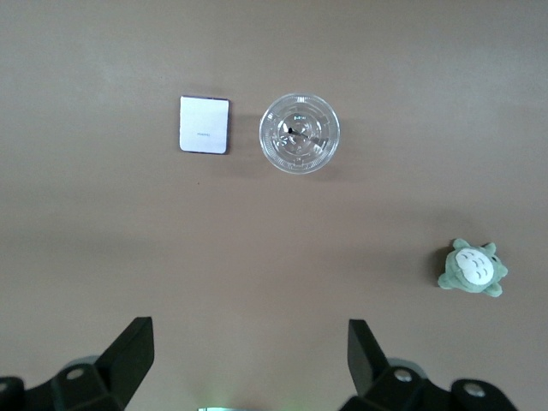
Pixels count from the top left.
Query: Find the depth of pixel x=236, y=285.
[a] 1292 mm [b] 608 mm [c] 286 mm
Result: [b] 608 mm
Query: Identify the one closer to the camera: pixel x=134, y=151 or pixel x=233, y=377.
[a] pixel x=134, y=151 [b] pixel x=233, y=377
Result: [a] pixel x=134, y=151
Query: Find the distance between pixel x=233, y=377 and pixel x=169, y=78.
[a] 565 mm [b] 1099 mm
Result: [a] 565 mm
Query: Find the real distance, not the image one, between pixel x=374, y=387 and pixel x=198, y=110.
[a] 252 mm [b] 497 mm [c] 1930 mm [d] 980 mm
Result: [b] 497 mm
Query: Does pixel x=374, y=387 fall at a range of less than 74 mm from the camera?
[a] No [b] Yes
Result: [a] No
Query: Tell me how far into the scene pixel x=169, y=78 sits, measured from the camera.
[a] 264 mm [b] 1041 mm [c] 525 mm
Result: [c] 525 mm
